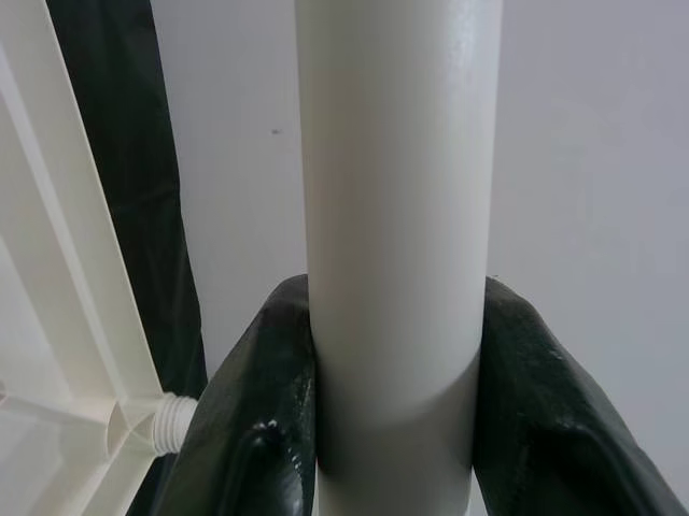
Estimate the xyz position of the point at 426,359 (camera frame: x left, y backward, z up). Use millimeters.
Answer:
(-12, -64, -15)

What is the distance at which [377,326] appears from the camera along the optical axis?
64 millimetres

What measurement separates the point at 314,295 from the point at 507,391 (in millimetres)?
31

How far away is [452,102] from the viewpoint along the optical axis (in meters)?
0.060

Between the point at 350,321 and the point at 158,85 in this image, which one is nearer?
the point at 350,321

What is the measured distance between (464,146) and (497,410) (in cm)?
3.9

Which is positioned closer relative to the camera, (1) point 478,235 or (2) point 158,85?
(1) point 478,235

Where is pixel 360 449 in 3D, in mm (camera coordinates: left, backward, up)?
(-2, -69, -30)

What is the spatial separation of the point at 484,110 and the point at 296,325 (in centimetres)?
4.3

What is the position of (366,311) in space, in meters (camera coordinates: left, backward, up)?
(-0.003, -0.064, -0.008)

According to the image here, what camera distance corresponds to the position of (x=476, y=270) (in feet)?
0.218

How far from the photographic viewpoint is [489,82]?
0.063 meters

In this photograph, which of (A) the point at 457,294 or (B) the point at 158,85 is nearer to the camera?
(A) the point at 457,294

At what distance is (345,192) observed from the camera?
6.2 centimetres

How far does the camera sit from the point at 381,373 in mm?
65

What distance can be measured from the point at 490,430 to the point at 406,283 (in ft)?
0.089

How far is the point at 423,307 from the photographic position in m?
0.063

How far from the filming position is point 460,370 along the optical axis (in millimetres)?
67

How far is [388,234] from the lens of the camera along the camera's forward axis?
6.1 cm
